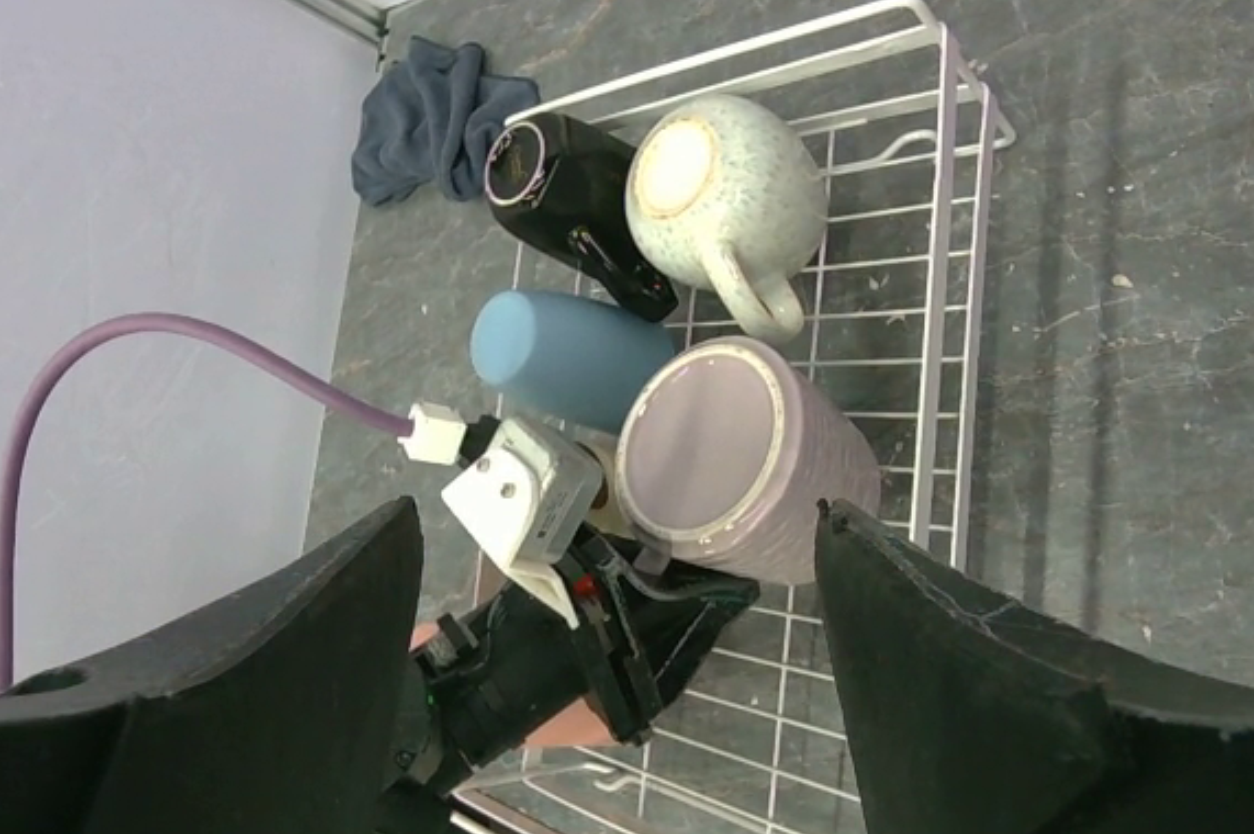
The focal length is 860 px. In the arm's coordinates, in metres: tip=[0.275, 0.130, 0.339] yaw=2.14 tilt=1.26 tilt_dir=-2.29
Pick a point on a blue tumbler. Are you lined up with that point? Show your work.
Blue tumbler: pixel (569, 356)
Going straight down, the gripper lands at: (1093, 605)
Error right in the image ≈ -0.207 m
Error up in the image ≈ 0.135 m
Image right, in the arm's axes = (cos(yaw), sin(yaw)) = (cos(2.14), sin(2.14)) = (-0.539, 0.842)
Image up, in the arm's axes = (-sin(yaw), cos(yaw)) = (-0.842, -0.539)
Move = error right × image right + error up × image up = -0.207 × (-0.539, 0.842) + 0.135 × (-0.842, -0.539) = (-0.002, -0.247) m
Target = tip + move = (0.275, 0.130) + (-0.002, -0.247) = (0.273, -0.117) m
Length of the move = √((-0.002)² + (-0.247)²) = 0.247 m
Lined up (within 0.02 m)? 0.247 ≥ 0.02, so no
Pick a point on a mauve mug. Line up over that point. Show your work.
Mauve mug: pixel (730, 451)
Going straight down, the gripper lands at: (1093, 605)
Error right in the image ≈ -0.101 m
Error up in the image ≈ 0.065 m
Image right, in the arm's axes = (cos(yaw), sin(yaw)) = (cos(2.14), sin(2.14)) = (-0.539, 0.842)
Image up, in the arm's axes = (-sin(yaw), cos(yaw)) = (-0.842, -0.539)
Move = error right × image right + error up × image up = -0.101 × (-0.539, 0.842) + 0.065 × (-0.842, -0.539) = (0.000, -0.120) m
Target = tip + move = (0.275, 0.130) + (0.000, -0.120) = (0.275, 0.010) m
Length of the move = √(0.000² + (-0.120)²) = 0.120 m
Lined up before the move (within 0.02 m)? 0.120 ≥ 0.02, so no
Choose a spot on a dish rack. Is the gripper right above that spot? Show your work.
Dish rack: pixel (736, 810)
Going straight down, the gripper lands at: (1093, 605)
Error right in the image ≈ -0.201 m
Error up in the image ≈ -0.106 m
Image right, in the arm's axes = (cos(yaw), sin(yaw)) = (cos(2.14), sin(2.14)) = (-0.539, 0.842)
Image up, in the arm's axes = (-sin(yaw), cos(yaw)) = (-0.842, -0.539)
Move = error right × image right + error up × image up = -0.201 × (-0.539, 0.842) + (-0.106) × (-0.842, -0.539) = (0.198, -0.112) m
Target = tip + move = (0.275, 0.130) + (0.198, -0.112) = (0.473, 0.018) m
Length of the move = √(0.198² + (-0.112)²) = 0.227 m
Lined up (within 0.02 m)? 0.227 ≥ 0.02, so no
